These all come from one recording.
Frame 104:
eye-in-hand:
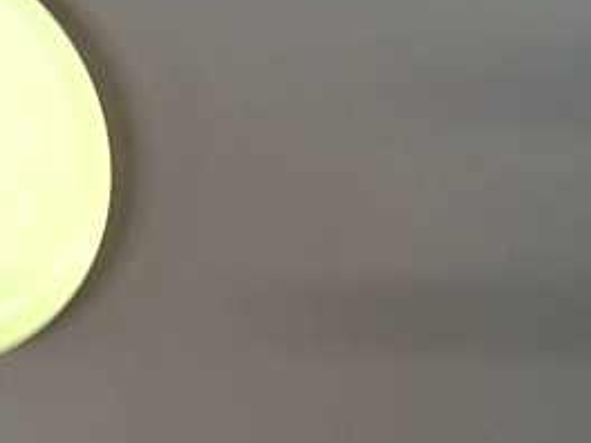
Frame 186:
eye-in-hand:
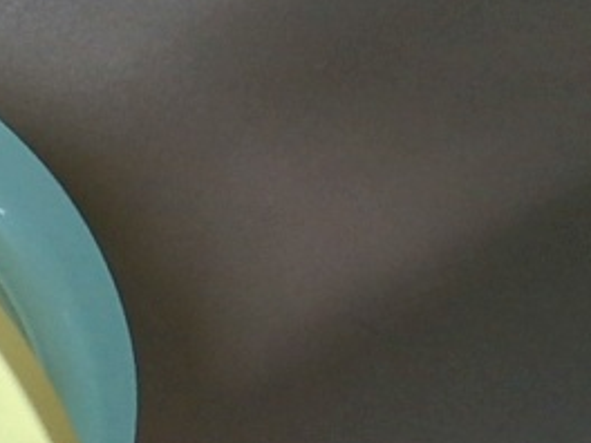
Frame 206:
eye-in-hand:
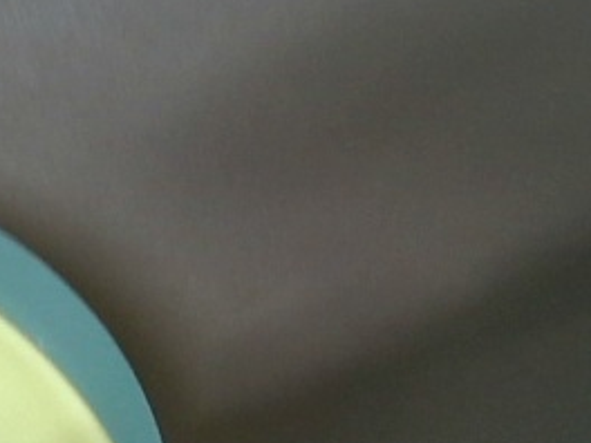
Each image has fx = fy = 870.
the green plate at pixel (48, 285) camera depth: 207 millimetres.
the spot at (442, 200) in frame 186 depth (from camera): 201 millimetres.
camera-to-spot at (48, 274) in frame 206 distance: 208 millimetres.
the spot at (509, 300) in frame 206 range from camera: 211 millimetres.
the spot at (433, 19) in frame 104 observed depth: 354 millimetres.
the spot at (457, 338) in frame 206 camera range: 213 millimetres.
